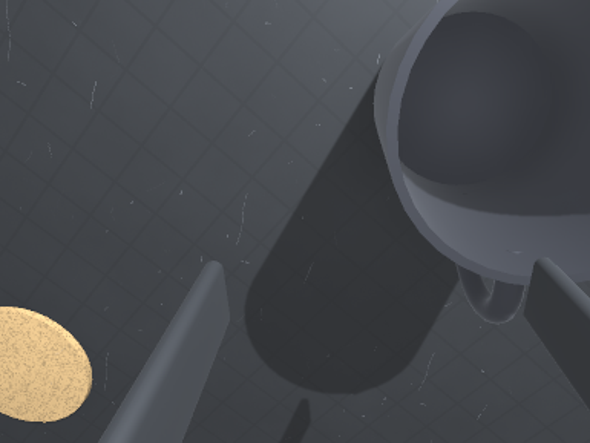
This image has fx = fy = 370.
camera to the coaster at pixel (22, 364) distance pls
I need it in centimeters. No need to be exact. Write numbers in words. -> Twenty-nine centimetres.
Tell me how far into the scene the mug at pixel (567, 106) sits, measured from the camera. I need it in centimeters. No need to be exact. Write numbers in words. -> Fifteen centimetres.
Farther one, the surface at (325, 103) or the surface at (382, 334)? -> The surface at (382, 334).
Need the closer of the surface at (399, 290) and the surface at (281, 403) to the camera. -> The surface at (399, 290).
Camera distance of the surface at (252, 112), in centimeters? No need to be exact. Write numbers in words. -> Twenty centimetres.
depth from camera for the surface at (458, 57)
I need it in centimeters. No need to be exact. Write numbers in words. -> Seventeen centimetres.
Range to the surface at (63, 161), in centimeters? No need to be exact. Write numbers in words. -> Twenty-three centimetres.
